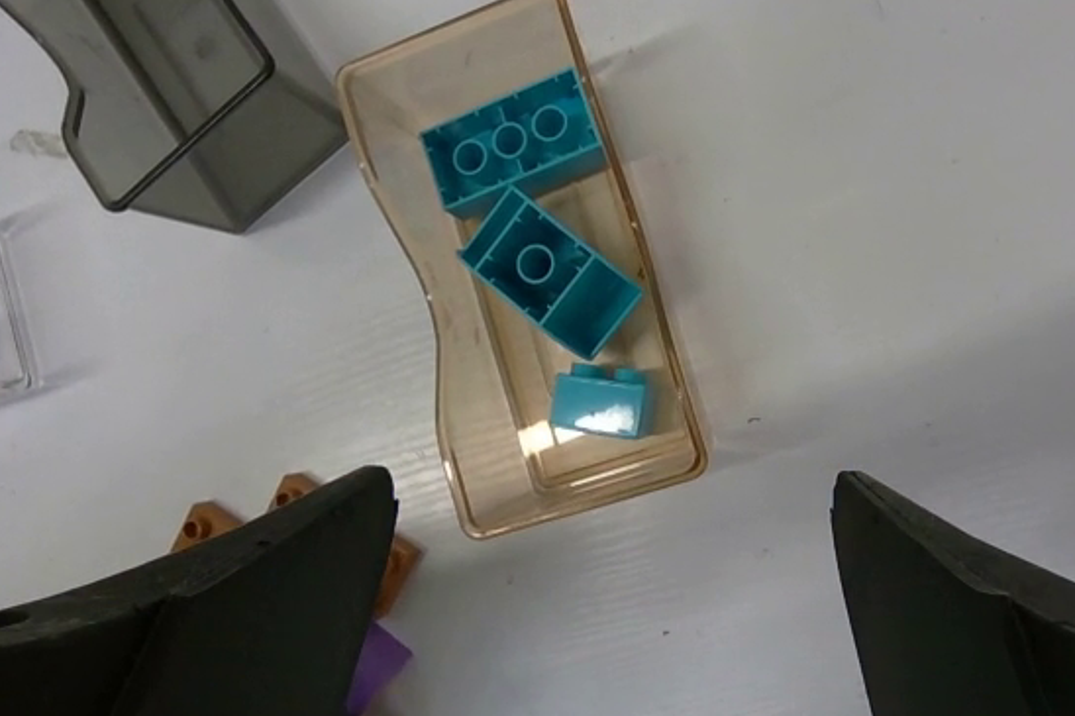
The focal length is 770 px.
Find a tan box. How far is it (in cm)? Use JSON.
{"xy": [501, 416], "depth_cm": 30.3}
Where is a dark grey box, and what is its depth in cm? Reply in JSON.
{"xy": [181, 93], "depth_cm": 32.8}
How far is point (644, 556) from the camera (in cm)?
29.3
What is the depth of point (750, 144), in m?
0.288
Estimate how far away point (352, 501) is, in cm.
12.8
